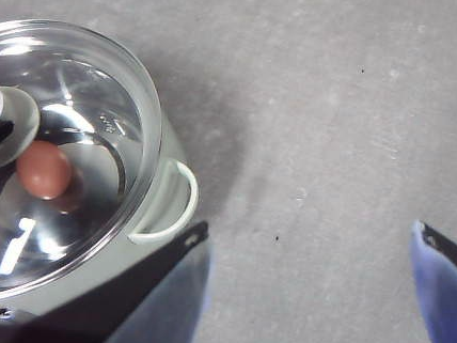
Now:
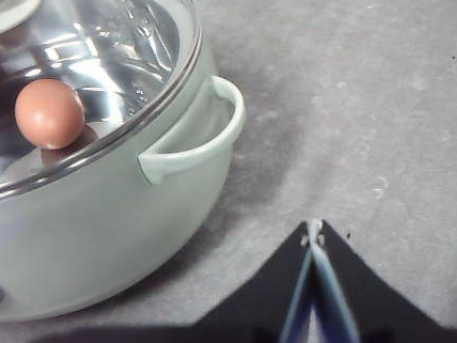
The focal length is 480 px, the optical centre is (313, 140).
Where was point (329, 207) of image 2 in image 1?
[263, 216]
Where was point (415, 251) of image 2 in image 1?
[323, 248]
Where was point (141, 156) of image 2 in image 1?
[130, 235]
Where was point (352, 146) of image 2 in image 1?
[280, 161]
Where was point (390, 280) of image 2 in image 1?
[305, 270]
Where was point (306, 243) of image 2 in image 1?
on the gripper
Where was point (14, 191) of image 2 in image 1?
[53, 279]
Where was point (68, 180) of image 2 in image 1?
[86, 264]
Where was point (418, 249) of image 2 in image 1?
[325, 246]
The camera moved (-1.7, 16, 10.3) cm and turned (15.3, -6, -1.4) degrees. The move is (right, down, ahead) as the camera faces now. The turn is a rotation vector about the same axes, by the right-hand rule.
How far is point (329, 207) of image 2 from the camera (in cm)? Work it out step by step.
In image 1: (263, 216)
Lens distortion: small
With the camera's turn undone = (263, 216) rotated by (-15.3, 6, 1.4) degrees = (308, 355)
Disparity in y = 355 − 207 = 148 px
Pixels from centre = 355 − 140 = 215 px
Depth = (focal length × move down − pixels from centre × move ahead) ÷ disparity = (480 × 16 − 215 × 10.3) ÷ 148 = (7680 − 2214.5) ÷ 148 = 5465.5 ÷ 148 = 36.9 cm
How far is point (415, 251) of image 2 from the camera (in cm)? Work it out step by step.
In image 1: (323, 248)
Lens distortion: small
With the camera's turn undone = (323, 248) rotated by (-15.3, 6, 1.4) degrees = (373, 398)
Disparity in y = 398 − 251 = 147 px
Pixels from centre = 398 − 140 = 258 px
Depth = (focal length × move down − pixels from centre × move ahead) ÷ disparity = (480 × 16 − 258 × 10.3) ÷ 147 = (7680 − 2657.4) ÷ 147 = 5022.6 ÷ 147 = 34.2 cm
